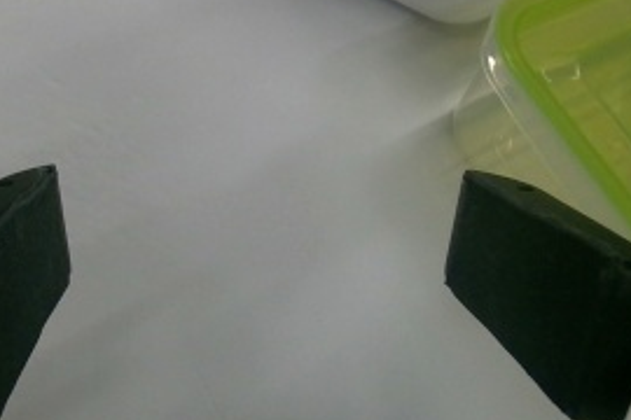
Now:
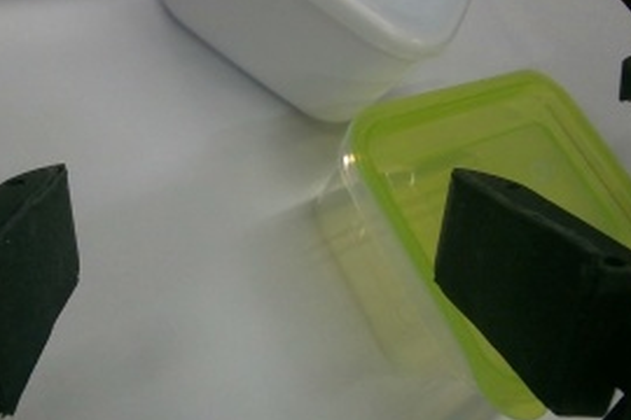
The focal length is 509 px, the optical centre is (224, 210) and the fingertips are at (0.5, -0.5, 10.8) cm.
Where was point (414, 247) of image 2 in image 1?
[586, 150]
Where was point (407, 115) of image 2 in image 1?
out of view
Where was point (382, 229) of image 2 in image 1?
[542, 135]
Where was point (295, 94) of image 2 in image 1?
out of view
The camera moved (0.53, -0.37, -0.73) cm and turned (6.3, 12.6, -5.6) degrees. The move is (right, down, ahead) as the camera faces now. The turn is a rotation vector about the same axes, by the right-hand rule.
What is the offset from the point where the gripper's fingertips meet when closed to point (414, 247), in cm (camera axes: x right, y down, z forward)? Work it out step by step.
In image 1: (586, 150)
Lens distortion: small, but the shift is too small to rely on once the turn is undone
Depth ≈ 16.3 cm
Right of the camera = (x - centre x) · depth / focal length = (414 - 224) · 16.3 / 509 = 6.1 cm
Down from the camera = (y - centre y) · depth / focal length = (247 - 210) · 16.3 / 509 = 1.2 cm
From the fingertips = (right, down, depth) - fingertips = (6.1, 1.2, 16.3) - (0.5, -0.5, 10.8) = (5.6, 1.7, 5.5) cm
Would the fingertips close on that exact spot? no
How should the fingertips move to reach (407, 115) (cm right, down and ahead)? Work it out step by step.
In image 1: out of view, so can't triangulate
Depth ≈ 19.1 cm
Right of the camera = (x - centre x) · depth / focal length = (407 - 224) · 19.1 / 509 = 6.9 cm
Down from the camera = (y - centre y) · depth / focal length = (115 - 210) · 19.1 / 509 = -3.6 cm
From the fingertips = (right, down, depth) - fingertips = (6.9, -3.6, 19.1) - (0.5, -0.5, 10.8) = (6.4, -3.1, 8.3) cm
Would the fingertips close on that exact spot? no
